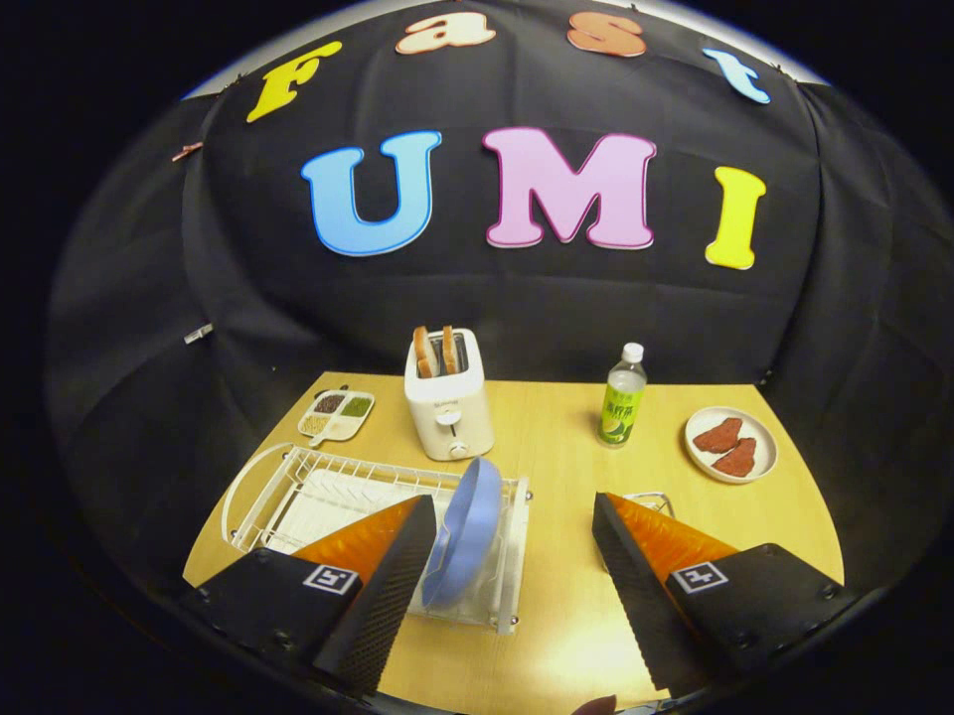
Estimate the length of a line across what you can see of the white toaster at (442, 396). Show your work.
True span ≈ 11.4 cm
Endpoints: (408, 402), (484, 390)
Span in the image = √((484 - 408)² + (402 - 390)²) = 77 px
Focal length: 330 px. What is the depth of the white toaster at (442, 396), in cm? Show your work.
Depth = focal length × true span / span in the image = 330 × 11.4 / 77 = 48.9 cm
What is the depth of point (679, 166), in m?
0.50
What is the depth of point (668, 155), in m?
0.48
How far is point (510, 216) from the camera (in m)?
0.58
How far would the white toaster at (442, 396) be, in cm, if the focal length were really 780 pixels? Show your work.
Depth = focal length × true span / span in the image = 780 × 11.4 / 77 = 115.5 cm
